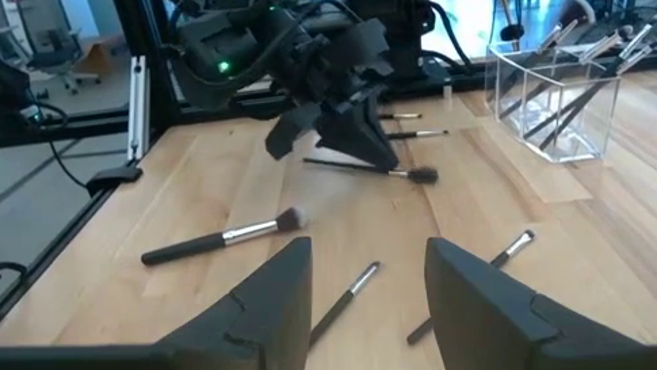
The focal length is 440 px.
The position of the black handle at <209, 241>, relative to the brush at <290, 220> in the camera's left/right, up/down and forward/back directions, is 3 inches to the left, 1 inch down and 0 inches back.
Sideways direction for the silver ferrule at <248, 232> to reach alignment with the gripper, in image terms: right.
